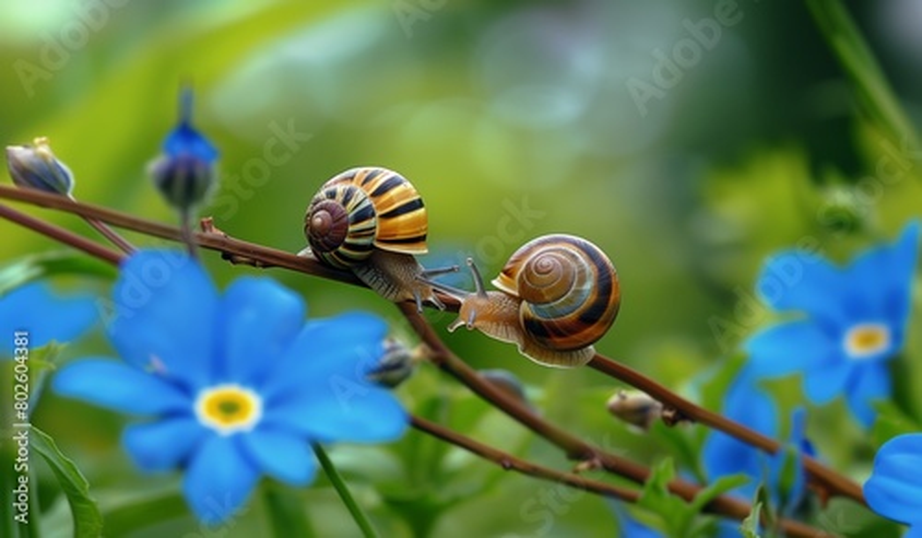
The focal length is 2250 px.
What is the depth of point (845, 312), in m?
0.529
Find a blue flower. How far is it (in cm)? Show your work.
Location: (231, 380)
Edge pixels: (69, 365), (404, 421)
Apparent span = sqrt((404 - 69)**2 + (421 - 365)**2) = 340 px
True span ~ 5.3 cm
Distance from the camera = focal length * true span / apparent span = 2250 * 5.3 / 340 = 35.1 cm
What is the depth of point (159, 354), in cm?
35.2
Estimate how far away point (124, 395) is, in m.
0.340
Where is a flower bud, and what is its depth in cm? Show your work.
Location: (185, 163)
Edge pixels: (183, 210), (187, 89)
Apparent span = sqrt((187 - 183)**2 + (210 - 89)**2) = 121 px
True span ~ 1.9 cm
Distance from the camera = focal length * true span / apparent span = 2250 * 1.9 / 121 = 35.3 cm
